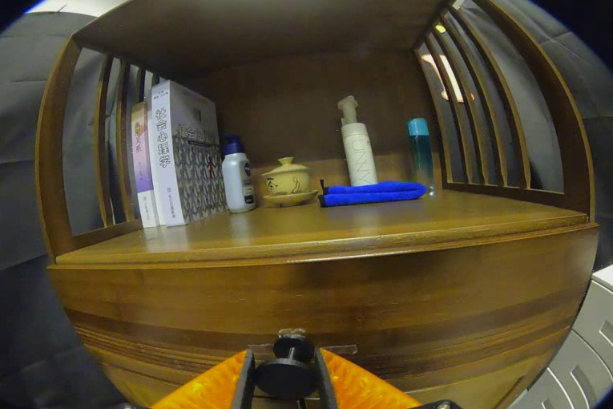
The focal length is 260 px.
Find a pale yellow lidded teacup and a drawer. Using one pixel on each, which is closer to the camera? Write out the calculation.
Pale yellow lidded teacup: at (287, 180), depth ~ 37.4 cm
Drawer: at (324, 329), depth ~ 15.7 cm
Depths: 15.7 < 37.4
Closer to the camera: drawer
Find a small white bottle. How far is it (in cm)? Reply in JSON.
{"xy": [238, 176], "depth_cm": 37.6}
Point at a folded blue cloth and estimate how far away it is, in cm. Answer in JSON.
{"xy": [374, 193], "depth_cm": 31.4}
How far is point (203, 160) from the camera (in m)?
0.397
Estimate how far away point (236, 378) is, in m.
0.110
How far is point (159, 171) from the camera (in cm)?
32.2
